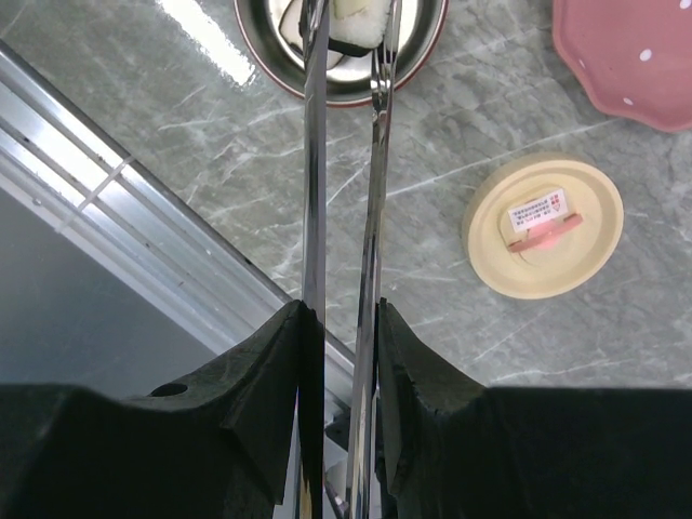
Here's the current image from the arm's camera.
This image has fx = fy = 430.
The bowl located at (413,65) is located 17.2 centimetres from the end effector's fingertips.
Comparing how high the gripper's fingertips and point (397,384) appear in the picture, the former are higher.
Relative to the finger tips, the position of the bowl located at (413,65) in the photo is higher.
